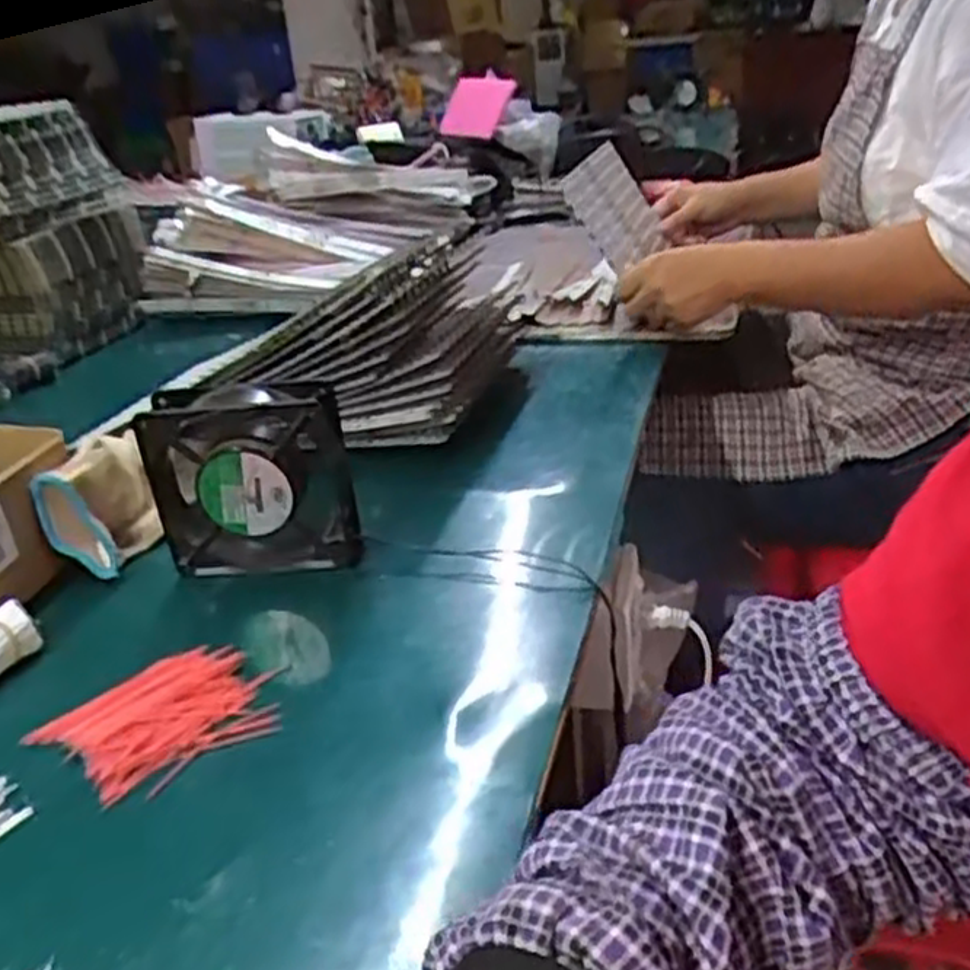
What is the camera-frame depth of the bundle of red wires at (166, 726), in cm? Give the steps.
Opposite edges: (28, 746), (234, 649)
True span parallel to the image plane ≈ 12.0 cm
Span in the image = √((234 − 28)² + (746 − 649)²) = 228 px
Focal length ≈ 980 px
Depth = focal length × true span / span in the image = 980 × 12.0 / 228 = 51.6 cm
